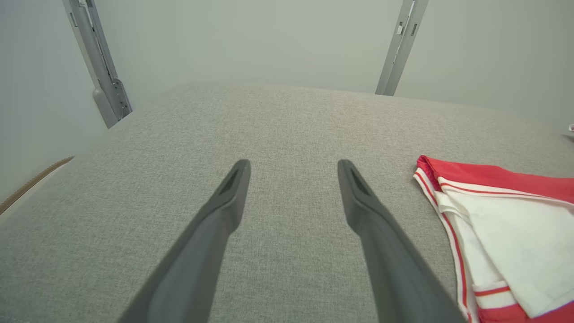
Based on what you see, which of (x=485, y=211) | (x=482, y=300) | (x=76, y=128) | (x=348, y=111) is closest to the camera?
(x=482, y=300)

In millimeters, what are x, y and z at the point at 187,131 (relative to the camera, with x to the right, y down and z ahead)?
(-142, -34, 313)

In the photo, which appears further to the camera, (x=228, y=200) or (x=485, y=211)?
(x=485, y=211)

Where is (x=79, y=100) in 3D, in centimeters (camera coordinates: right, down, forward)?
(-60.8, -16.1, 61.6)

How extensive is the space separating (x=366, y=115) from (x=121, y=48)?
849mm

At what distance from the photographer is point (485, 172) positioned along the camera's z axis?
25.7 centimetres

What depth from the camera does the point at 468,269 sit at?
18.6 centimetres

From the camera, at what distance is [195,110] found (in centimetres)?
36.5

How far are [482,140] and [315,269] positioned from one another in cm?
35.7

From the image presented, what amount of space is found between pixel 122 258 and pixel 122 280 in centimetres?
1.9

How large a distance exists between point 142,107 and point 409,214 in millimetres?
453

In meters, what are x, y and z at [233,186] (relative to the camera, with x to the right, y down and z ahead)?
(-0.021, 0.013, 0.086)

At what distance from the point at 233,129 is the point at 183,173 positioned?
10.0 centimetres

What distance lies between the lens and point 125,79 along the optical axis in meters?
0.799

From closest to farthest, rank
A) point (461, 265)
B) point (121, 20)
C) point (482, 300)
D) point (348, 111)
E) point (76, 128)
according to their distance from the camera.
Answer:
point (482, 300), point (461, 265), point (348, 111), point (76, 128), point (121, 20)

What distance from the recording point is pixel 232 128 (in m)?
0.322

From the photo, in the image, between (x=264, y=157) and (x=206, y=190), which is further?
(x=264, y=157)

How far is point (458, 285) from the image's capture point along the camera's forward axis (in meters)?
0.179

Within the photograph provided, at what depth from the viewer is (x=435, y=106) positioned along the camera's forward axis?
45.4cm

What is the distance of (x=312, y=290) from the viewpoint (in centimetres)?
17.2

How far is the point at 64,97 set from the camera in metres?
0.564

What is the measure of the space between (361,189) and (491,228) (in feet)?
0.694

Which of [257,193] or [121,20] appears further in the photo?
[121,20]
